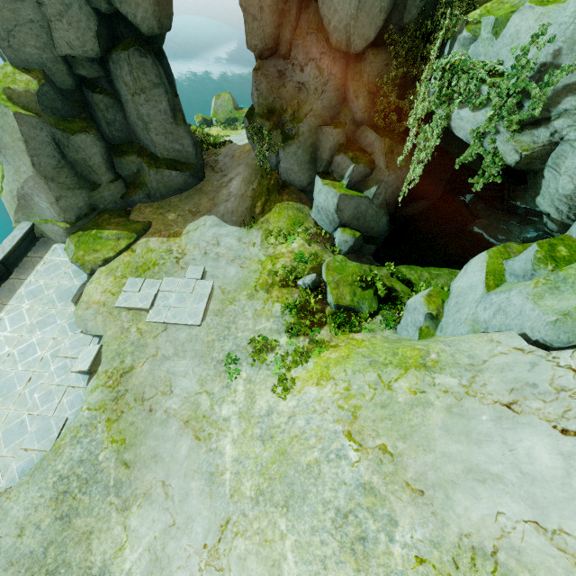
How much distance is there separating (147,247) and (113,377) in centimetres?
688

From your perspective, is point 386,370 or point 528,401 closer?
point 528,401

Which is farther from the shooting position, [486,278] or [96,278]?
[96,278]

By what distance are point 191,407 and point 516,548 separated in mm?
9146

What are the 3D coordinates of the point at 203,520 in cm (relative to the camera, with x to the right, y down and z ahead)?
(-228, 631, 781)

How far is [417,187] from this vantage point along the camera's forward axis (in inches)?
565

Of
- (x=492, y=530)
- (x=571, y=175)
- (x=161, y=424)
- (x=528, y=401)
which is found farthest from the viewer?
(x=161, y=424)

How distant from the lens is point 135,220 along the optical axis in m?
16.2

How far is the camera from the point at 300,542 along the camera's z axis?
606cm

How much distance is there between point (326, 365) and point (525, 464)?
5078mm

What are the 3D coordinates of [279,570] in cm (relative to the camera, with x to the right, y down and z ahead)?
(-18, 588, 600)

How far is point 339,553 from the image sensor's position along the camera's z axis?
5520 mm

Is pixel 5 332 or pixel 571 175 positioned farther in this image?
pixel 5 332

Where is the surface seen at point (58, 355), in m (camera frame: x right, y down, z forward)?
(-9.65, 2.81, 12.09)

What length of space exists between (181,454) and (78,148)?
49.7ft

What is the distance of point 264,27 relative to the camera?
37.3 feet

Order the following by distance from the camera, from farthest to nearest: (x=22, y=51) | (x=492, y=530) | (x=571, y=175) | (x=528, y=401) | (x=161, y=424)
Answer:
1. (x=22, y=51)
2. (x=161, y=424)
3. (x=571, y=175)
4. (x=528, y=401)
5. (x=492, y=530)

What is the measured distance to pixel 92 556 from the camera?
8.20 metres

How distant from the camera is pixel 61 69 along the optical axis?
13.7m

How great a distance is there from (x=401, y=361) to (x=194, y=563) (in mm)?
7166

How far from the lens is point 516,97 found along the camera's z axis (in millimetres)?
6434

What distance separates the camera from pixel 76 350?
40.1 ft

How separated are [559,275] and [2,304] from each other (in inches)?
810
